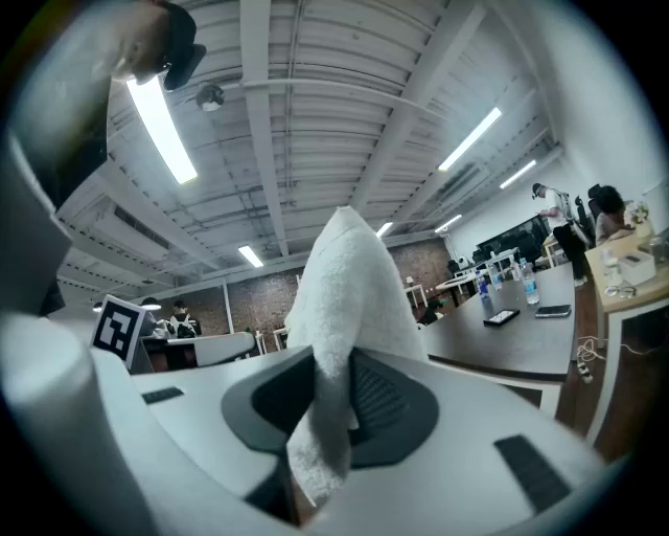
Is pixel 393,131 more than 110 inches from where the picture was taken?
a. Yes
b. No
b. No
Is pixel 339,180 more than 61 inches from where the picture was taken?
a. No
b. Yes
b. Yes
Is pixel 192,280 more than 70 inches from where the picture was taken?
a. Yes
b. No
a. Yes
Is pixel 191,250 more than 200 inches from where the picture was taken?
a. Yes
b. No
b. No
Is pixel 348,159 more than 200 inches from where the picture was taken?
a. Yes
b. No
b. No
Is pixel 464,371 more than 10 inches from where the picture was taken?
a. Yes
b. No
a. Yes
